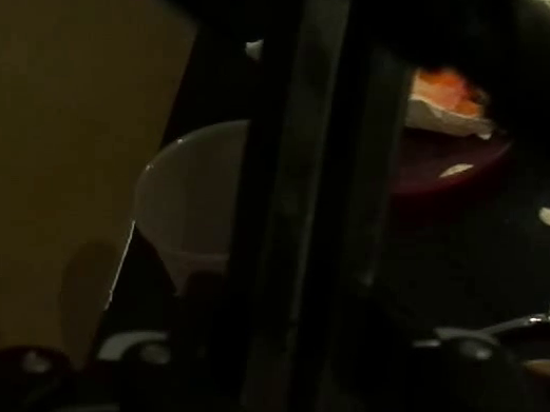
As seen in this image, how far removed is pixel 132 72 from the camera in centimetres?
62.8

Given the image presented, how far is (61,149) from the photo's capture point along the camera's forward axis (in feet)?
1.642

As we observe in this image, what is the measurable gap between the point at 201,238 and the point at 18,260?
111 mm

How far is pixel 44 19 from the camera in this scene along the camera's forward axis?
0.468 metres

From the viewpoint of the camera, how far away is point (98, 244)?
569 mm

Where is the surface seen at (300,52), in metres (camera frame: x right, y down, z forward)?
(0.004, -0.027, 0.141)

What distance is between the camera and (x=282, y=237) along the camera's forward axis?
149 mm

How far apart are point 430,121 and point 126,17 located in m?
0.250

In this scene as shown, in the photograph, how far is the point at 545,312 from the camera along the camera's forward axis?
0.526 m

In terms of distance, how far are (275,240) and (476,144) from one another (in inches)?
20.26

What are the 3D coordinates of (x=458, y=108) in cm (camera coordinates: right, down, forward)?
(13.6, -7.4, 63.2)

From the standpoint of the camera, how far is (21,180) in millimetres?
446

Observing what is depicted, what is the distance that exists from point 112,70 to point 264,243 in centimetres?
46.8

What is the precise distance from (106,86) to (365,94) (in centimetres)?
45.4

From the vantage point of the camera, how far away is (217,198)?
44.1 cm

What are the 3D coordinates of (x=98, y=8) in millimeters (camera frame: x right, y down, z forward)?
(-127, -143, 552)

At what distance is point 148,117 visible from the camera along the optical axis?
67.5 cm
